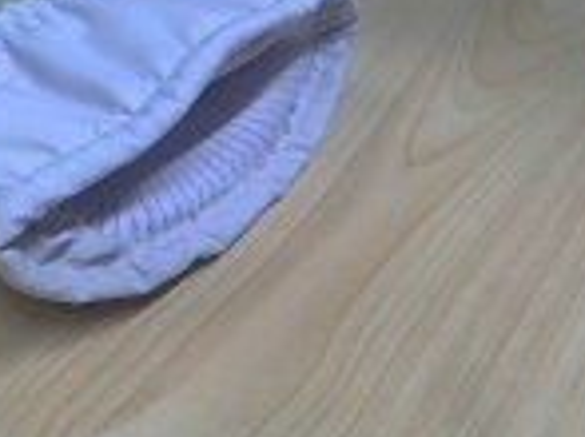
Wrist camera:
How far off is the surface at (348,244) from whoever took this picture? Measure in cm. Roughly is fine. Around 19 cm.
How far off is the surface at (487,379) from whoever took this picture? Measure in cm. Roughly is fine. Around 17 cm.
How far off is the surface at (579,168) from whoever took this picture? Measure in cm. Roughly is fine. Around 22 cm.
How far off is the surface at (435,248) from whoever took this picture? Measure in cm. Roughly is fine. Around 20 cm.
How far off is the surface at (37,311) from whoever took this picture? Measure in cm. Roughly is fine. Around 16 cm.
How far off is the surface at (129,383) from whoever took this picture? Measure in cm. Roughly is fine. Around 16 cm.
